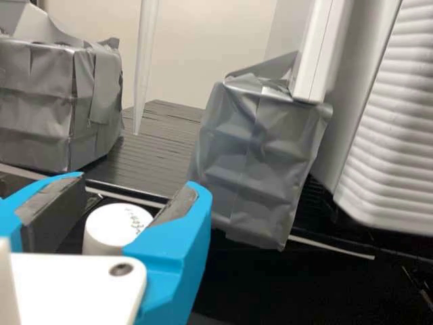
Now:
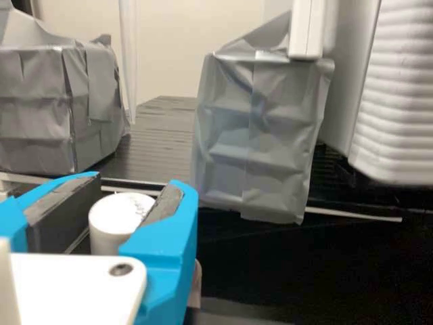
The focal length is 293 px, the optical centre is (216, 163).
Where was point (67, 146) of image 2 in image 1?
[64, 145]
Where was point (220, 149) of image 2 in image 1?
[216, 170]
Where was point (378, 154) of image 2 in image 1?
[361, 198]
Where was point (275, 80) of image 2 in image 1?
[276, 116]
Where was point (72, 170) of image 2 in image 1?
[65, 170]
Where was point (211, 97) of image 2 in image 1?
[215, 122]
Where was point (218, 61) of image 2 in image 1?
[227, 90]
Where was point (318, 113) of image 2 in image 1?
[312, 152]
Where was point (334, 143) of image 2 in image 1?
[321, 178]
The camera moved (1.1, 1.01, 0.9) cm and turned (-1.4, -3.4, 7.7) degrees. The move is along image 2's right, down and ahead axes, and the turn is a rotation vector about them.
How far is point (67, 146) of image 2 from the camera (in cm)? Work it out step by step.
Match in image 1: (64, 145)
Lens distortion: small
Without the rotation = (64, 145) rotated by (1.4, 3.4, -7.7) degrees = (84, 157)
Disparity in x = 84 - 67 = 17 px
Pixels from centre = 84 - 216 = -132 px
Depth = (focal length * move right - pixels from centre * move ahead) / disparity = (293 * 1.1 - (-132) * 0.9) / 17 = (322.3 - (-118.8)) / 17 = 441.1 / 17 = 25.9 cm
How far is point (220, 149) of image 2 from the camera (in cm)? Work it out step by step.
Match in image 1: (216, 170)
Lens distortion: small
Without the rotation = (216, 170) rotated by (1.4, 3.4, -7.7) degrees = (234, 162)
Disparity in x = 234 - 220 = 14 px
Pixels from centre = 234 - 216 = 18 px
Depth = (focal length * move right - pixels from centre * move ahead) / disparity = (293 * 1.1 - 18 * 0.9) / 14 = (322.3 - 16.2) / 14 = 306.1 / 14 = 21.9 cm
